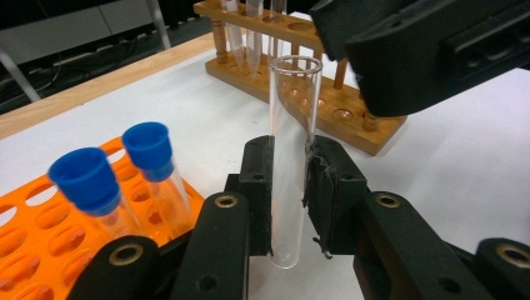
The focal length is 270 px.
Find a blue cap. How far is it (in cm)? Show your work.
Pixel: (81, 174)
Opposite edges: (68, 154), (113, 207)
Size in pixels = sqrt((113 - 68)^2 + (207 - 154)^2) = 70 px
True size ≈ 2.2 cm
Depth = focal length * true size / size in pixels = 270 * 2.2 / 70 = 8.5 cm
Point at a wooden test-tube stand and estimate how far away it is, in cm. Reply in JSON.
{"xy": [346, 120], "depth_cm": 25.8}
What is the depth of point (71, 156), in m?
0.09
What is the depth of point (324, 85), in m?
0.30
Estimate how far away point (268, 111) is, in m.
0.30
